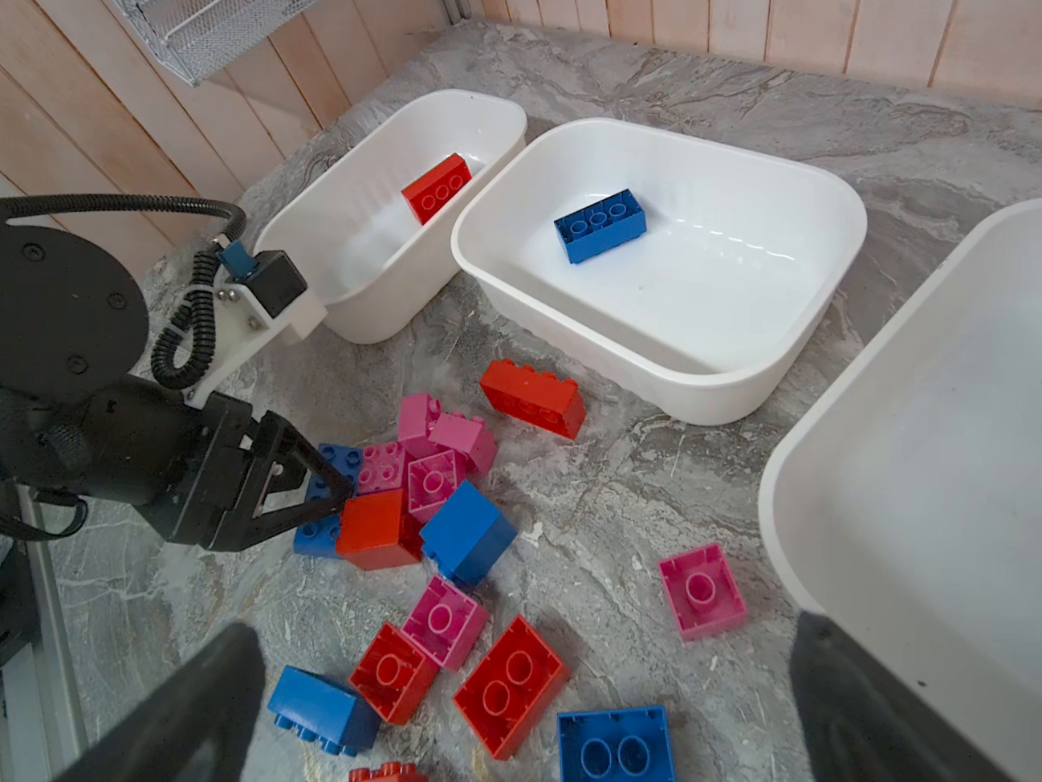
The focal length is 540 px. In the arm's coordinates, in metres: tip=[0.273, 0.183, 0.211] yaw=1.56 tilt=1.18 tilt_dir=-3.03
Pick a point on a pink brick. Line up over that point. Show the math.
Pink brick: at (445, 622)
Where the gripper would land: (638, 750)
Offset right in the picture ≈ -0.094 m
Offset up in the picture ≈ 0.055 m
Picture right, in the arm's axes = (cos(yaw), sin(yaw)) = (cos(1.56), sin(1.56)) = (0.011, 1.000)
Picture up, in the arm's axes = (-sin(yaw), cos(yaw)) = (-1.000, 0.011)
Move = offset right * picture right + offset up * picture up = -0.094 * (0.011, 1.000) + 0.055 * (-1.000, 0.011) = (-0.056, -0.093) m
Target = tip + move = (0.273, 0.183) + (-0.056, -0.093) = (0.217, 0.090) m
Length of the move = sqrt((-0.056)^2 + (-0.093)^2) = 0.109 m
Lined up to begin with (within 0.02 m)? 0.109 >= 0.02, so no
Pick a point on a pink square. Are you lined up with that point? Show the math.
Pink square: at (697, 576)
Where the gripper would land: (638, 750)
Offset right in the picture ≈ 0.038 m
Offset up in the picture ≈ 0.061 m
Picture right, in the arm's axes = (cos(yaw), sin(yaw)) = (cos(1.56), sin(1.56)) = (0.011, 1.000)
Picture up, in the arm's axes = (-sin(yaw), cos(yaw)) = (-1.000, 0.011)
Move = offset right * picture right + offset up * picture up = 0.038 * (0.011, 1.000) + 0.061 * (-1.000, 0.011) = (-0.061, 0.039) m
Target = tip + move = (0.273, 0.183) + (-0.061, 0.039) = (0.212, 0.222) m
Length of the move = sqrt((-0.061)^2 + 0.039^2) = 0.072 m
Lined up (within 0.02 m)? 0.072 >= 0.02, so no
